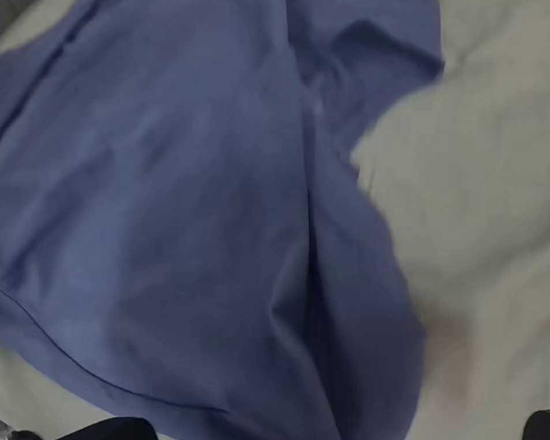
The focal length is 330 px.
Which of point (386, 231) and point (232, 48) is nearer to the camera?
point (386, 231)

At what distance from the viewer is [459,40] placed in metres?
0.200

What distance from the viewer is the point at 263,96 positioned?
0.194 metres

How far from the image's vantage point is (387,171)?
0.160m

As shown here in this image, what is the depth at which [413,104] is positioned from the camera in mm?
177

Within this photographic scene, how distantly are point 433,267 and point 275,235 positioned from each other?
75mm

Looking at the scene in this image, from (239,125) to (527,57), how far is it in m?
0.221

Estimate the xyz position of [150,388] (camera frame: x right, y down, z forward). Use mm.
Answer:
(-69, 85, 151)

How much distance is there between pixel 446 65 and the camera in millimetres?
189

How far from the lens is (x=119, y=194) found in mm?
198

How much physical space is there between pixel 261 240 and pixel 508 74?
20.3 centimetres

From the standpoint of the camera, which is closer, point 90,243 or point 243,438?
point 243,438

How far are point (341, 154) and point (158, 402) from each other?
16.4cm

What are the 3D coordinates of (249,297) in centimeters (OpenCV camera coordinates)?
(-1.2, 3.5, 14.8)

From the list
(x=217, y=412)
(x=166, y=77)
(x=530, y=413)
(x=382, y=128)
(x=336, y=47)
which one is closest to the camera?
(x=530, y=413)

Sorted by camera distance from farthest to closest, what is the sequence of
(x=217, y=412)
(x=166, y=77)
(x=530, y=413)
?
(x=166, y=77) > (x=217, y=412) > (x=530, y=413)

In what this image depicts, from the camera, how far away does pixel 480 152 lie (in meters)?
0.155

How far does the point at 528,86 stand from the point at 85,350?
1.075ft

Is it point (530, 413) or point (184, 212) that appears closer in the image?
point (530, 413)

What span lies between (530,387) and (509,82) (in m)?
0.193

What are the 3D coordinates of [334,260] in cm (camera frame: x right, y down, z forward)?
(2.6, 1.7, 14.2)

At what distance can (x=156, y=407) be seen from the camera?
154 mm

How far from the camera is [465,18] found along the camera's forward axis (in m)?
0.213
